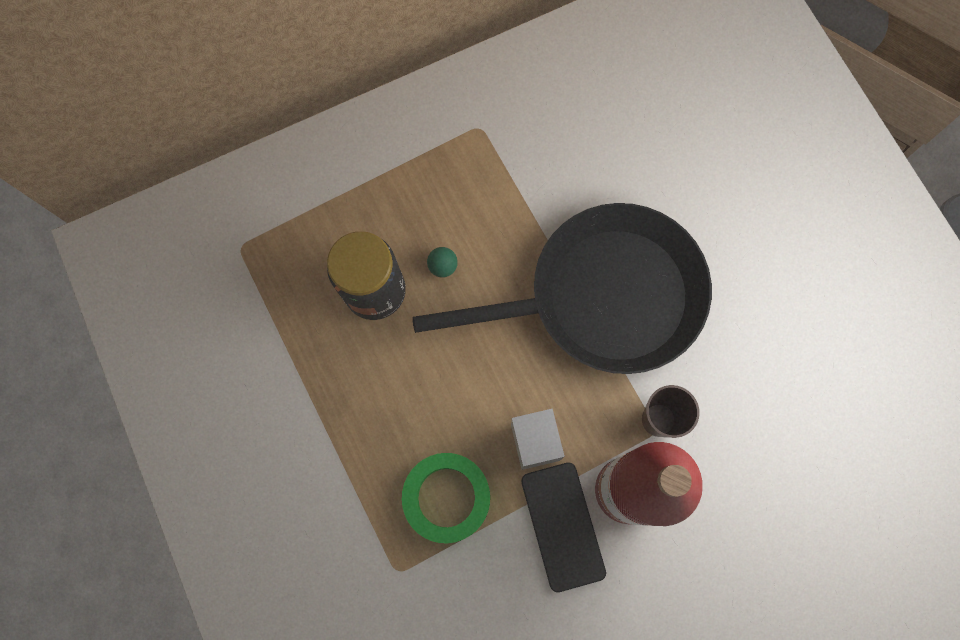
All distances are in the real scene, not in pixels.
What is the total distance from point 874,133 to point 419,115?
0.67 metres

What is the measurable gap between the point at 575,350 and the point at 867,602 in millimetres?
492

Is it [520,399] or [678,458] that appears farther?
[520,399]

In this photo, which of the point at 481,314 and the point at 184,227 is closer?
the point at 481,314

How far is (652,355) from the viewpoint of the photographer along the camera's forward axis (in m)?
1.13

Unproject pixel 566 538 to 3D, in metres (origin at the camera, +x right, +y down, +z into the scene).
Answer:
(0.113, 0.285, 1.087)

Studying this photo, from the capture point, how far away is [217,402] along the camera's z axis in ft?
3.77

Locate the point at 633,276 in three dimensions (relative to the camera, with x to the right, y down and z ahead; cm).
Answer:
(21.6, -6.1, 117.0)

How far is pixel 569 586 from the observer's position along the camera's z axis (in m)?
1.07

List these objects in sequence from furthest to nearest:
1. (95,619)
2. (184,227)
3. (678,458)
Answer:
(95,619), (184,227), (678,458)

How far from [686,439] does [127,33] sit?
0.88m

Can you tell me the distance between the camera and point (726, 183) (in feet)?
3.95

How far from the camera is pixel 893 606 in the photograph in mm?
1066

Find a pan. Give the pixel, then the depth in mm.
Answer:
[611, 290], 1166 mm

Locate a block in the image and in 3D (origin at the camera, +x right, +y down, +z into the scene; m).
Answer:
[537,439], at (0.072, 0.150, 1.043)

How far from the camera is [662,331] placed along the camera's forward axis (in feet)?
3.78

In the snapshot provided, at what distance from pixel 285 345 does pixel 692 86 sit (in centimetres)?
70.6

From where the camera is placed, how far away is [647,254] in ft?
3.86

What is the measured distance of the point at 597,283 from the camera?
3.835 feet
